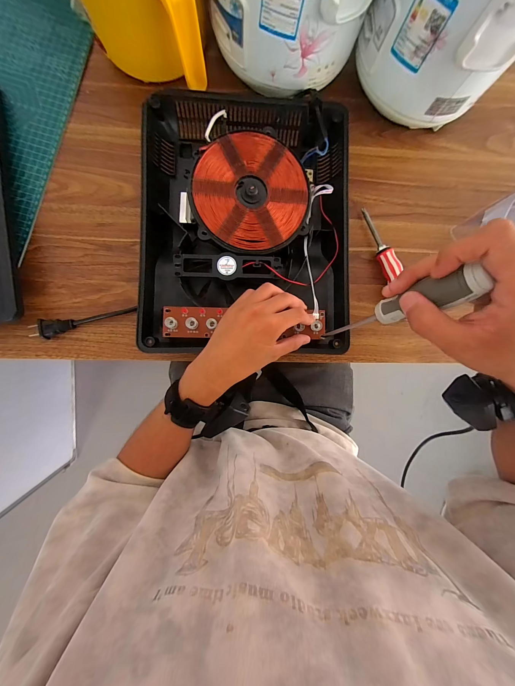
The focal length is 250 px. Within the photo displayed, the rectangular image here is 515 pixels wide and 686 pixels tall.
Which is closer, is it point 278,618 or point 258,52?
point 278,618

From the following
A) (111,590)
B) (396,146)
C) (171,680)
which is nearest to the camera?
(171,680)

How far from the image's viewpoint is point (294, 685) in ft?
0.44

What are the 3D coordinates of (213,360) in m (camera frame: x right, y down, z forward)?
(-0.049, 0.019, 0.278)

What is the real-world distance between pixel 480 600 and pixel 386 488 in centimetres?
12.5

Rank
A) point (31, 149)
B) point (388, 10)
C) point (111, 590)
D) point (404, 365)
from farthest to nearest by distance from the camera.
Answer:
point (404, 365)
point (31, 149)
point (388, 10)
point (111, 590)

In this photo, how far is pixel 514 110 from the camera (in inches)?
16.83

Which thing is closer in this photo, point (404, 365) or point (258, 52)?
point (258, 52)

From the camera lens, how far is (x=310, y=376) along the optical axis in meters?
0.54

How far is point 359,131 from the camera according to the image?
405 millimetres

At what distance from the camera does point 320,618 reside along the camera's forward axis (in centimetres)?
16.7

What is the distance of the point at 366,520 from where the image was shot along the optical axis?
237mm

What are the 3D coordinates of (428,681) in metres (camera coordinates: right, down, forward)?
(0.097, 0.192, 0.143)

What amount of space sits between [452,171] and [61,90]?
0.61 m

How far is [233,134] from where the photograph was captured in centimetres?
32.8

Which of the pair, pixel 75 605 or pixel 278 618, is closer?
pixel 278 618

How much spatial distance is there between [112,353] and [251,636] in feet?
1.10

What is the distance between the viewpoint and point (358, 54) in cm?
37.1

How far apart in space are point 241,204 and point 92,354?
0.29m

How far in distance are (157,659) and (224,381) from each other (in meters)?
0.20

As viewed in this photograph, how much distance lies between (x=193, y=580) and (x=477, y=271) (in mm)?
290

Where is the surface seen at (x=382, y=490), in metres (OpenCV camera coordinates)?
(0.159, 0.188, 0.321)

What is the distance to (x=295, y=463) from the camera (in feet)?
1.09
